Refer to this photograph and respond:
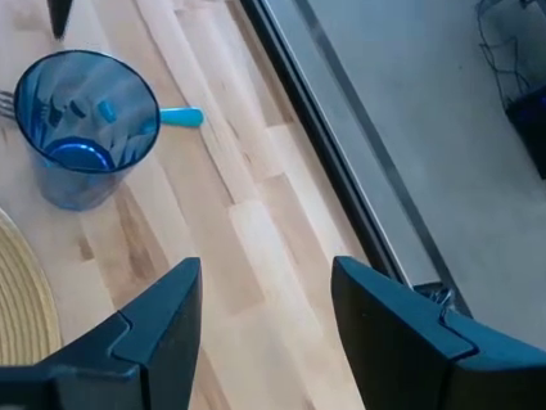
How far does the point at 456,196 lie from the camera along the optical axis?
199.9cm

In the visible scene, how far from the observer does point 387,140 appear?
1.896 meters

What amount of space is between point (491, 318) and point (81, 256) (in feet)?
6.216

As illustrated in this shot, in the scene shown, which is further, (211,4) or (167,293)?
(211,4)

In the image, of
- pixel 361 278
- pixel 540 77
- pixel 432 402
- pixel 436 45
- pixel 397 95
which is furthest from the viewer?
pixel 540 77

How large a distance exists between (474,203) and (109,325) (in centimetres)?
219.5

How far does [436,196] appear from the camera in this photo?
1931mm

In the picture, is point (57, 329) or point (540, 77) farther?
point (540, 77)

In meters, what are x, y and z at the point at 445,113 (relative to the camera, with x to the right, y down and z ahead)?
(0.857, -0.457, 2.176)

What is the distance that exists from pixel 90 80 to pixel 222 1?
0.907 ft

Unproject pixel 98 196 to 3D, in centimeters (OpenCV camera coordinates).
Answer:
(-13.3, -0.7, 30.9)

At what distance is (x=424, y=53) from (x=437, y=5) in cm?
45.1

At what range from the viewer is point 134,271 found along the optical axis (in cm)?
34.8

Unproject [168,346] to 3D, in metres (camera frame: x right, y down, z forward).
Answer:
(-0.017, 0.024, 0.068)

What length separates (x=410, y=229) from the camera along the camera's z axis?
1.777m

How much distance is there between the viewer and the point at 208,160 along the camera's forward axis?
16.58 inches

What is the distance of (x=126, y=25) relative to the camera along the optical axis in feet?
1.396

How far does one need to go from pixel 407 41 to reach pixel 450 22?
0.470 meters

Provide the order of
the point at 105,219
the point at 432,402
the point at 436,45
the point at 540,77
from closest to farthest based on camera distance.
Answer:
1. the point at 432,402
2. the point at 105,219
3. the point at 436,45
4. the point at 540,77

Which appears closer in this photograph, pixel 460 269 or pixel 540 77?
pixel 460 269

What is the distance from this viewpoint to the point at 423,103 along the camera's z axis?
2.119 meters

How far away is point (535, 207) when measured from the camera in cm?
226.1

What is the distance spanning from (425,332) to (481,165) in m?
2.337
